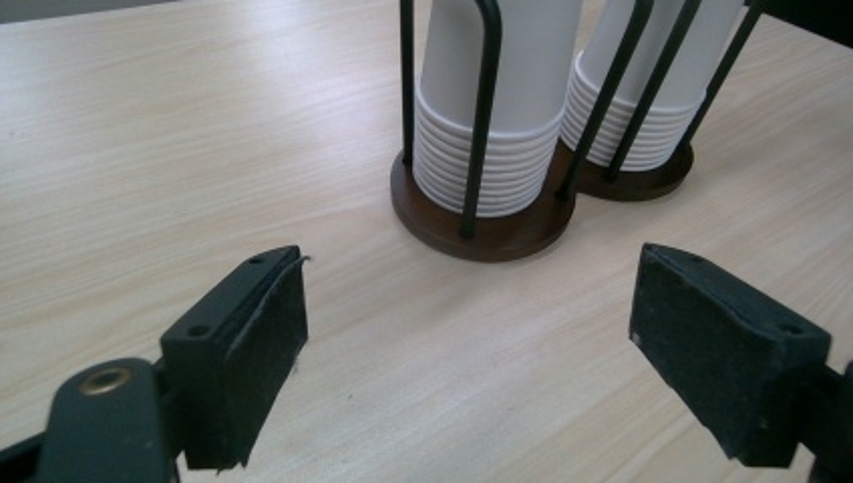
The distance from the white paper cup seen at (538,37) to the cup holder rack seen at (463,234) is 4 inches.
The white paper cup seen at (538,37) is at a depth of 7 inches.
